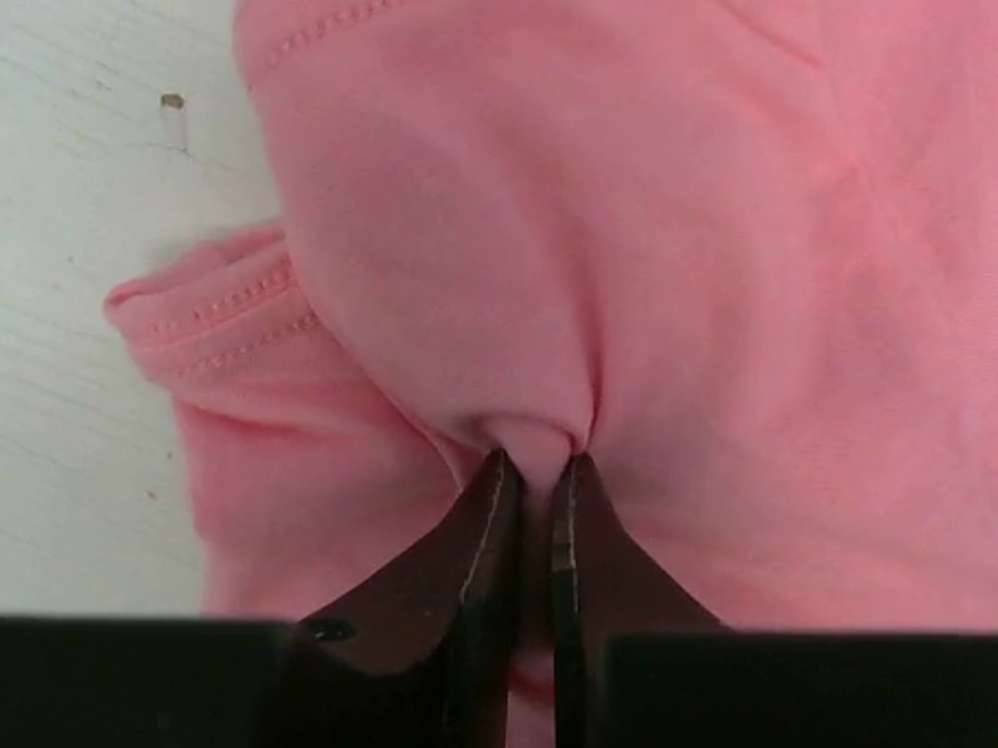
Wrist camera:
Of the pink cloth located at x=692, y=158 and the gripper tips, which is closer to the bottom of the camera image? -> The gripper tips.
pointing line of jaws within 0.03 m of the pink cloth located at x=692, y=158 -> No
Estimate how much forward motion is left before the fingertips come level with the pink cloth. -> 0.031 m.
